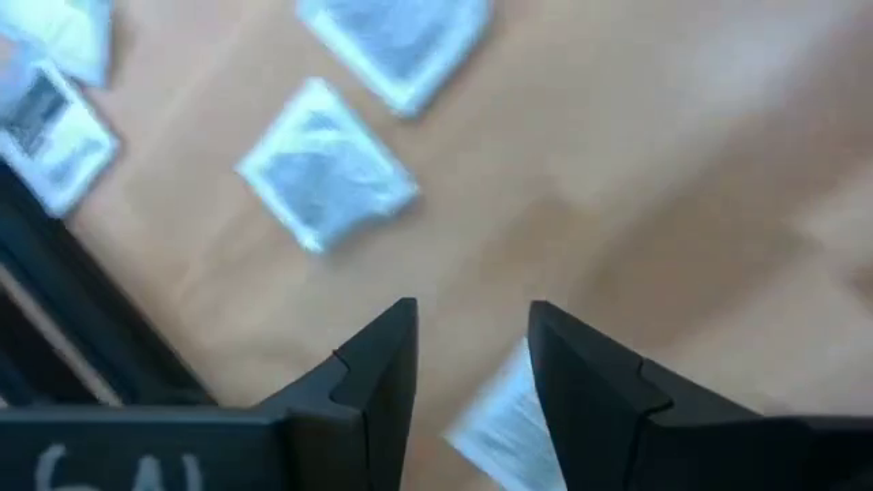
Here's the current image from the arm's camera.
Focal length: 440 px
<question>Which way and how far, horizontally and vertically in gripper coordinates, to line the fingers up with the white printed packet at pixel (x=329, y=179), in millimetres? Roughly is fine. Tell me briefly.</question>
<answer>You'd move 52 millimetres to the left and 23 millimetres up.</answer>
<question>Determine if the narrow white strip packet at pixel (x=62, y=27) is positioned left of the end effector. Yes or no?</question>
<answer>yes</answer>
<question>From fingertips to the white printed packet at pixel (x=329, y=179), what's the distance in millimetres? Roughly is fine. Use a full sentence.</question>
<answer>The distance separating the white printed packet at pixel (x=329, y=179) from the fingertips is 90 millimetres.</answer>
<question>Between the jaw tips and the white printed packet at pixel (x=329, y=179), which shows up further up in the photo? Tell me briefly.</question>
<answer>The white printed packet at pixel (x=329, y=179) is further up in the photo.</answer>
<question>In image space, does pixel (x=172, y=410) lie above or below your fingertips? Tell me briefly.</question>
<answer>In the picture, pixel (x=172, y=410) is below the fingertips.</answer>
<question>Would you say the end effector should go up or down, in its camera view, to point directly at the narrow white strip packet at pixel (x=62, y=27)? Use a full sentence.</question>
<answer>To be aimed dead at the narrow white strip packet at pixel (x=62, y=27), I should move in my camera view up.</answer>
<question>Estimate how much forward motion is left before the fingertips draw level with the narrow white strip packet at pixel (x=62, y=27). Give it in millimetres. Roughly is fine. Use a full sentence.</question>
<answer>The along-axis distance from the fingertips to the narrow white strip packet at pixel (x=62, y=27) works out to 102 millimetres.</answer>
